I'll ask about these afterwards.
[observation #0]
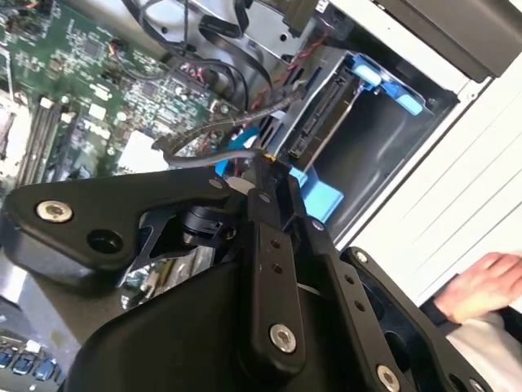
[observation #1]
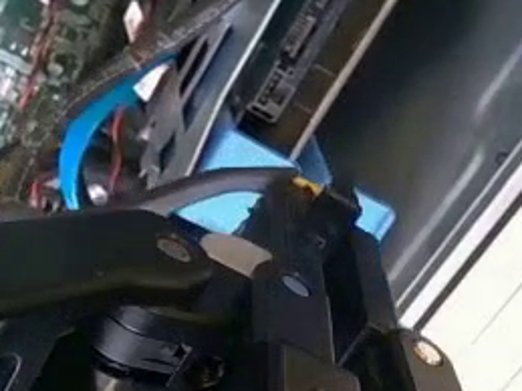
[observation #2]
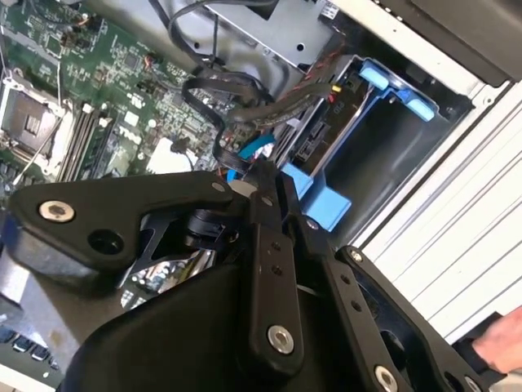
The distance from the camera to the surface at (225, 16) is 23 centimeters.
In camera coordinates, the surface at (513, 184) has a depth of 34 centimeters.
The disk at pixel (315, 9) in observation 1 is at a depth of 19 centimeters.
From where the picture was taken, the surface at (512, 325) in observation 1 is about 43 centimeters away.
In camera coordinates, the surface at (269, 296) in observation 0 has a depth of 7 centimeters.
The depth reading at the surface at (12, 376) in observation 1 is 9 centimeters.
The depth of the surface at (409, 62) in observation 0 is 17 centimeters.
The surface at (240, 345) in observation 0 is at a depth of 7 centimeters.
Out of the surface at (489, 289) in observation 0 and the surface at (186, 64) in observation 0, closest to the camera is the surface at (186, 64) in observation 0.
